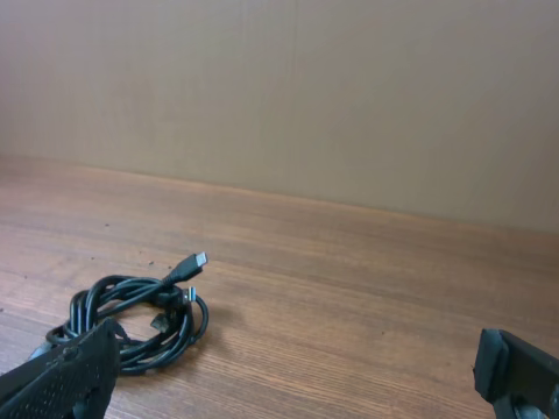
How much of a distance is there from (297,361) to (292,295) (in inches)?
3.70

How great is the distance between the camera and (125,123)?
28.62 inches

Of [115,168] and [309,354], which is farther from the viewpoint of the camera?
[115,168]

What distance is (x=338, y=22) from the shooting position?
536 millimetres

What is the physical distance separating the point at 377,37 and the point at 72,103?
0.583 m

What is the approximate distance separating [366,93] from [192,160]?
0.336 meters

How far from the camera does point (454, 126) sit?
1.756ft

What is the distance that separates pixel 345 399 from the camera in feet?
0.967

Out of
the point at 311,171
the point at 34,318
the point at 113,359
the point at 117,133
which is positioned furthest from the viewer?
the point at 117,133

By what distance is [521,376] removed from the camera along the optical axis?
77 mm

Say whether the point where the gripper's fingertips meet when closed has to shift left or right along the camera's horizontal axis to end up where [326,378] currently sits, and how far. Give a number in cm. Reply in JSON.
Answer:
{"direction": "right", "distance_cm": 3.4}

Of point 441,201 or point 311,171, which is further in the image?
point 311,171

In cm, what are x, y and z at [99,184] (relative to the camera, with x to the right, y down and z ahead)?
(-32.6, -4.6, 70.7)

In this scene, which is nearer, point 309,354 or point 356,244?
point 309,354

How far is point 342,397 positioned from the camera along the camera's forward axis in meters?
0.297

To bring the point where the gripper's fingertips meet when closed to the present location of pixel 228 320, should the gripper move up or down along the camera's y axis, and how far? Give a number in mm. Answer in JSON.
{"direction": "down", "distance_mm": 76}

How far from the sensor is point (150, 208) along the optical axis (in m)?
0.611

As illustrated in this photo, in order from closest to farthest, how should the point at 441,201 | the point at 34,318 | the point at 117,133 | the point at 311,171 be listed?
the point at 34,318 → the point at 441,201 → the point at 311,171 → the point at 117,133

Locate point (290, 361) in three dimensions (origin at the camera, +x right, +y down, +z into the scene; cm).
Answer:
(1.0, 13.3, 33.1)

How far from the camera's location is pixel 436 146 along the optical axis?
0.555 m

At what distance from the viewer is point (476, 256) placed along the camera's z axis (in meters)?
0.487

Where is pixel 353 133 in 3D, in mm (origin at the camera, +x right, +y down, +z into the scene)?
(118, -120, 591)

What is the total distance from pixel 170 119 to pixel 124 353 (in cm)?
47.2

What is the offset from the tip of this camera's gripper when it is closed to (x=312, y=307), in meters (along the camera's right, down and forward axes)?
(0.029, 0.069, 0.301)

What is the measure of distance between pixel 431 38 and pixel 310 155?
0.811ft

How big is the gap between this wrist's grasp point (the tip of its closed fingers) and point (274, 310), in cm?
30.6

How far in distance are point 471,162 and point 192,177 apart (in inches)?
19.03
